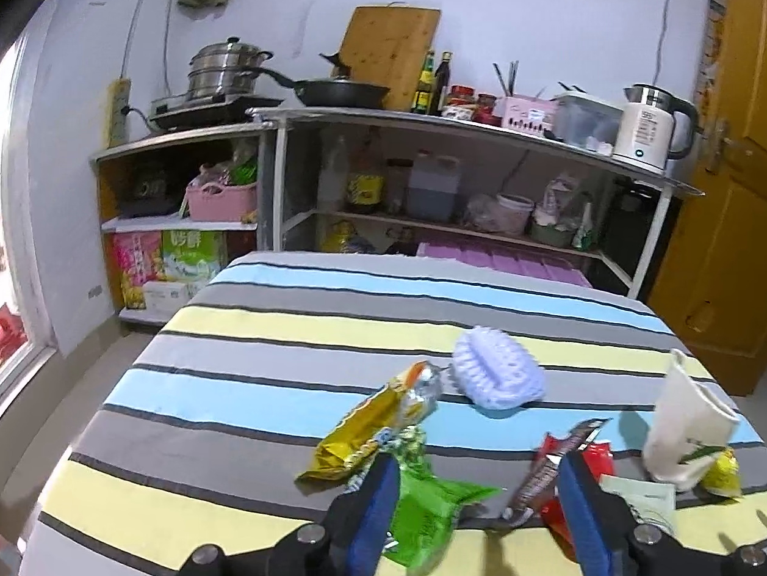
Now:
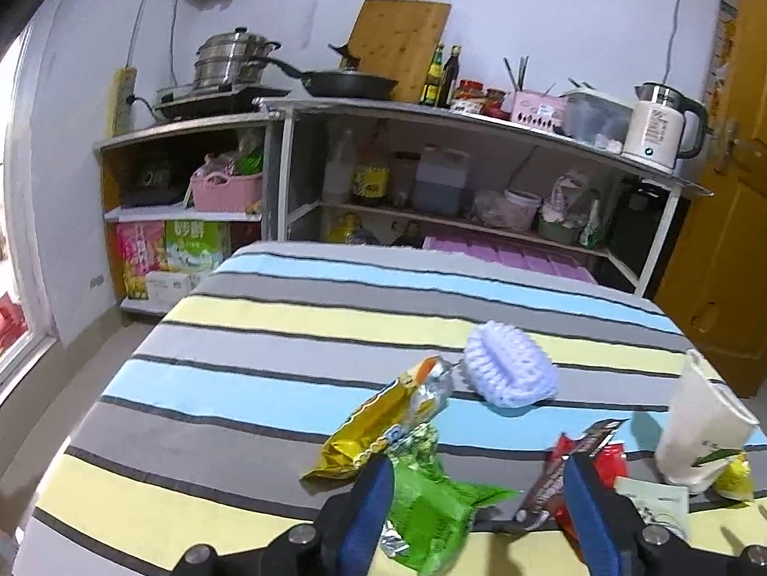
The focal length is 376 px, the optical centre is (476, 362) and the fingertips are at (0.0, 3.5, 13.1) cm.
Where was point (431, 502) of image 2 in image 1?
[418, 500]
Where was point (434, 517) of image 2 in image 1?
[420, 514]
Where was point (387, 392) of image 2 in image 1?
[378, 396]
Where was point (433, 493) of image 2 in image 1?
[420, 492]
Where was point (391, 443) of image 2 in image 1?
[381, 445]
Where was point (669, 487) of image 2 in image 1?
[656, 485]
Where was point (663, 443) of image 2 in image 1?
[649, 441]
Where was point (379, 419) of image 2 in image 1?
[370, 422]
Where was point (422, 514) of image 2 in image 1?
[410, 512]
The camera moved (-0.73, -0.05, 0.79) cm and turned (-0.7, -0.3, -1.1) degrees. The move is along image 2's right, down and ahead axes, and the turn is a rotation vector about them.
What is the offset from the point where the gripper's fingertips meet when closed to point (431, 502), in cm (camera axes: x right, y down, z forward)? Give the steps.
In image 1: (418, 500)
Lens distortion: too large to triangulate
Estimated depth ≈ 15.2 cm
Right of the camera ≈ -1.9 cm
Down from the camera ≈ 5.9 cm
From the fingertips = (right, down, depth) - fingertips = (-1.9, 5.9, 15.2) - (0.0, 3.5, 13.1) = (-1.9, 2.4, 2.1) cm
Is that point where the fingertips would close? no
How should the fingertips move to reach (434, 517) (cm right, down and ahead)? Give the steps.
In image 1: (420, 514)
Lens distortion: small
Without the rotation = (420, 514) rotated by (0.7, 0.3, 1.1) degrees = (419, 507)
Disparity in x = 419 - 434 = -15 px
Pixels from centre = 419 - 476 = -57 px
Depth = (focal length × move right - pixels from centre × move ahead) / disparity = (376 × (-0.73) - (-57) × 0.79) / (-15) = (-274.48 - (-45.03)) / (-15) = -229.45 / (-15) = 15.3 cm
Right of the camera ≈ -1.8 cm
Down from the camera ≈ 6.7 cm
From the fingertips = (right, down, depth) - fingertips = (-1.8, 6.7, 15.3) - (0.0, 3.5, 13.1) = (-1.8, 3.2, 2.2) cm
Is that point where the fingertips would close? no
